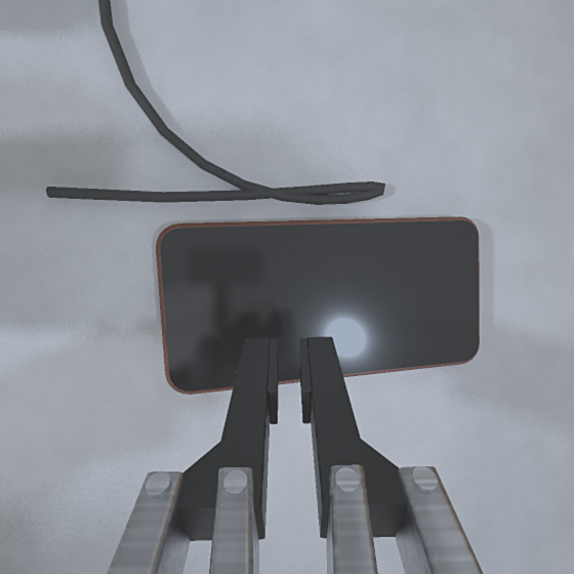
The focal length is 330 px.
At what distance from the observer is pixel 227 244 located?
130 mm

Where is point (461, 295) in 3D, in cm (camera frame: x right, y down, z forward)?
(8.0, 0.4, 15.0)

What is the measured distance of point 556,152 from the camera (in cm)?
16.4

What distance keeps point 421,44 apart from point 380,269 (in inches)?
4.09

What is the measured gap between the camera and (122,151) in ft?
0.423

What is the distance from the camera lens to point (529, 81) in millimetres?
159

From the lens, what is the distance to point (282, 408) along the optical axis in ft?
0.482

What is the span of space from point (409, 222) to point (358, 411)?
89 millimetres

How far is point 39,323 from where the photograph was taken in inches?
5.02

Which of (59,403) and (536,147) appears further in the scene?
(536,147)

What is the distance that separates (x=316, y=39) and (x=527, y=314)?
16.5 centimetres

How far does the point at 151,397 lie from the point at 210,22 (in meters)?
0.155

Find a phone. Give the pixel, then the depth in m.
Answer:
[318,290], 0.138 m

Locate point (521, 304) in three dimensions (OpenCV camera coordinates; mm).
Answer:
(119, 9, 166)

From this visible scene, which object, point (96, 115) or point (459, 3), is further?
point (459, 3)

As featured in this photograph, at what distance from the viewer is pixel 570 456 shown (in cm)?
17.7

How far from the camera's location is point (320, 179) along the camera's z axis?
144 millimetres
